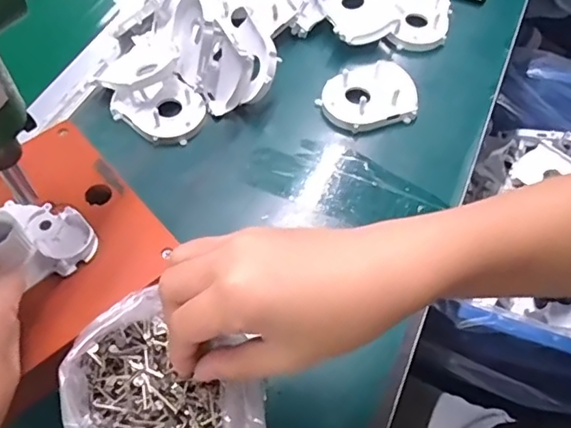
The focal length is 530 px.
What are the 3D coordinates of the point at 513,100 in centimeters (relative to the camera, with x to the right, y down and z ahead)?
(32.2, -16.0, 75.8)

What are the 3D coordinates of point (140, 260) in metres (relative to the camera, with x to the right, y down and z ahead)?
(-0.090, 0.029, 0.324)

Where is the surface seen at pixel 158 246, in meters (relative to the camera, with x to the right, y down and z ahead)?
(-0.079, 0.020, 0.327)

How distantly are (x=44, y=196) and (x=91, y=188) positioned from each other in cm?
3.1

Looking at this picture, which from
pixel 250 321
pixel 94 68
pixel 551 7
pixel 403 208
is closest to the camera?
pixel 250 321

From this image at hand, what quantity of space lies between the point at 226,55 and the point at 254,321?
12.40 inches

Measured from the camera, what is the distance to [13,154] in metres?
0.267

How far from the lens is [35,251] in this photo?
0.313 meters

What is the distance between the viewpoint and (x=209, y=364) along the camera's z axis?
0.253 meters

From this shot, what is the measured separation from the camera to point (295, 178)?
448mm

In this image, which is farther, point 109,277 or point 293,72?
point 293,72

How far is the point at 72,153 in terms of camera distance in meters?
0.362

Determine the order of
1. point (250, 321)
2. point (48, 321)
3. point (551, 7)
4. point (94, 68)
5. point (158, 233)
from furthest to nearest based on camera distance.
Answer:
point (551, 7)
point (94, 68)
point (158, 233)
point (48, 321)
point (250, 321)

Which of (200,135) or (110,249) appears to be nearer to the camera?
(110,249)

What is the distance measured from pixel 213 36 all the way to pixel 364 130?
15.6 cm

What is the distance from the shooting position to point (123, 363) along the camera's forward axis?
276 mm

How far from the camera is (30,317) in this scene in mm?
299

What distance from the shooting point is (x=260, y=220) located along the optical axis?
42.2 centimetres

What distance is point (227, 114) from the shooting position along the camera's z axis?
1.582 ft

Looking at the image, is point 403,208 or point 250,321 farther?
point 403,208

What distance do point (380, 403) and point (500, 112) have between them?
566 millimetres

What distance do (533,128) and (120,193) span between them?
64.0cm

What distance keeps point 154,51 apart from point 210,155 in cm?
11.9
